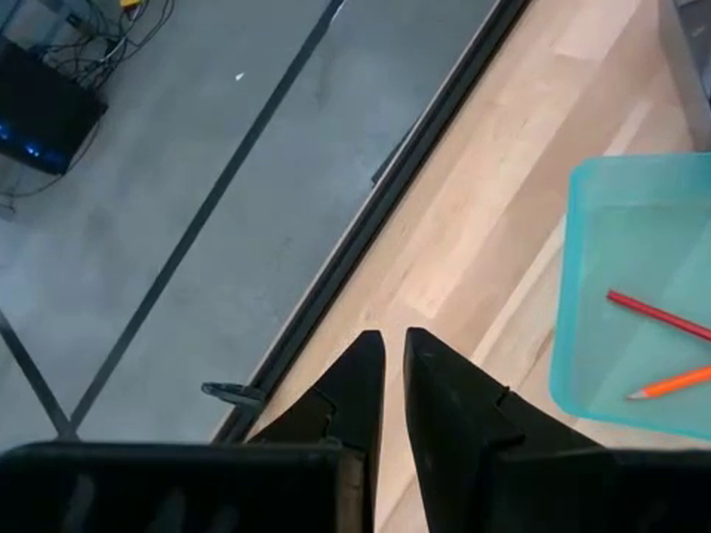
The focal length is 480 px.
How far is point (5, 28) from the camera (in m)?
2.323
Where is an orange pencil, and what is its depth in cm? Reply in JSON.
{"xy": [708, 372], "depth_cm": 33.5}
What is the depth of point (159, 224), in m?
2.033
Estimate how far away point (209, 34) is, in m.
2.279
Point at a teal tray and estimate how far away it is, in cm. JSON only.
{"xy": [653, 249], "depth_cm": 37.7}
